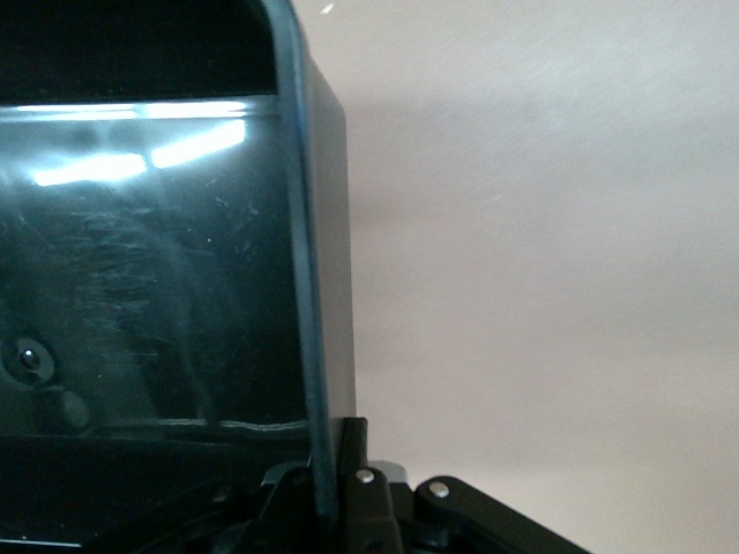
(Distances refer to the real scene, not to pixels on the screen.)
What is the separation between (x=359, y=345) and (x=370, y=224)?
3.33 inches

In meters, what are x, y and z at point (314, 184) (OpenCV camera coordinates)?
(-0.010, -0.016, 0.076)

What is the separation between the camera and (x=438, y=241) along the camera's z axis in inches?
11.40

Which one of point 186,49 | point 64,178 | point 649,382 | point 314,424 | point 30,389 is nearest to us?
point 314,424

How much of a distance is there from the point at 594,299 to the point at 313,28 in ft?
0.81

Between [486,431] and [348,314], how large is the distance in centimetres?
23.8

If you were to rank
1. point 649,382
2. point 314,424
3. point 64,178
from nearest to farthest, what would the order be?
point 314,424 < point 64,178 < point 649,382

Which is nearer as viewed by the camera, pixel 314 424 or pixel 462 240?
pixel 314 424

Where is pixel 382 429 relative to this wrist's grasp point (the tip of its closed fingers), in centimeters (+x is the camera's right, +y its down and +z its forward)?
(1.8, 5.1, 16.4)

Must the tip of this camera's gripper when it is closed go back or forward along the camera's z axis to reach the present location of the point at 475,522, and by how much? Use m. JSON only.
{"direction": "back", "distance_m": 0.068}

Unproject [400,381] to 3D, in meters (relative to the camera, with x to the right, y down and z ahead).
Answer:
(0.020, 0.073, 0.317)

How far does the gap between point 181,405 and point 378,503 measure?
147mm

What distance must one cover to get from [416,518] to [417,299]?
199mm

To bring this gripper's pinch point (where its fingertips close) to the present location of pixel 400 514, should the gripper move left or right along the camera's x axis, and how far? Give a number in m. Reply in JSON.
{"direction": "right", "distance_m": 0.018}

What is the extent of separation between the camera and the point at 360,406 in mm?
322

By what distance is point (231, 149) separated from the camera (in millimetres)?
175

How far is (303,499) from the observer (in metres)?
0.11

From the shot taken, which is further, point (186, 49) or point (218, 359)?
point (218, 359)

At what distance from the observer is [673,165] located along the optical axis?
272 millimetres

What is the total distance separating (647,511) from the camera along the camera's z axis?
341 mm

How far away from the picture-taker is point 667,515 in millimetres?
341

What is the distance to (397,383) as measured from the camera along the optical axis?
1.044ft

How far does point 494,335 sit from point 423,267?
2.73 inches

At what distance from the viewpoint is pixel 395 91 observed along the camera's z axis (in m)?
0.27

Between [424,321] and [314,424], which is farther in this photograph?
[424,321]

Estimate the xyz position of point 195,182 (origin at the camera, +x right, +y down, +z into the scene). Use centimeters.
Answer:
(-7.2, -3.9, 18.1)

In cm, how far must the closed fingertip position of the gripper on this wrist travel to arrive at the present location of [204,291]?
8.9
